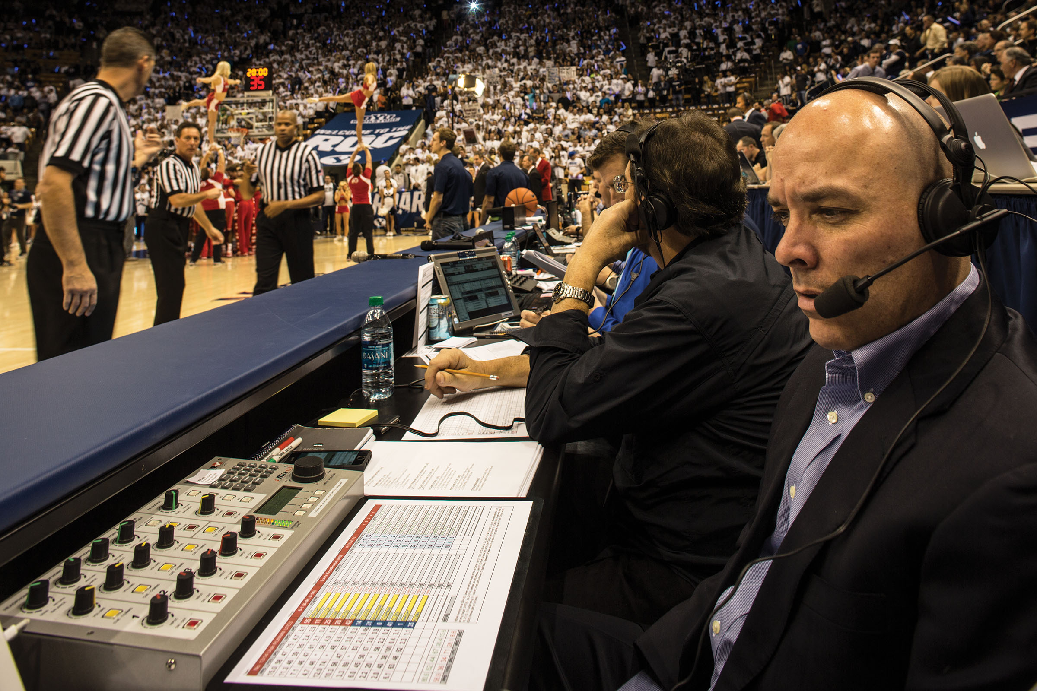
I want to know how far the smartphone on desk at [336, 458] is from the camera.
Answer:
About 0.996 meters.
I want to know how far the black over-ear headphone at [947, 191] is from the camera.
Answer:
About 0.654 meters.
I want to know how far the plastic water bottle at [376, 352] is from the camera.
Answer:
About 1.329 meters.
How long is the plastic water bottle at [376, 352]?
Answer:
About 0.186 meters.
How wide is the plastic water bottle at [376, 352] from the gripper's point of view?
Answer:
About 0.057 meters.
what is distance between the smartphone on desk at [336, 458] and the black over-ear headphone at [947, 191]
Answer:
About 0.753 meters.
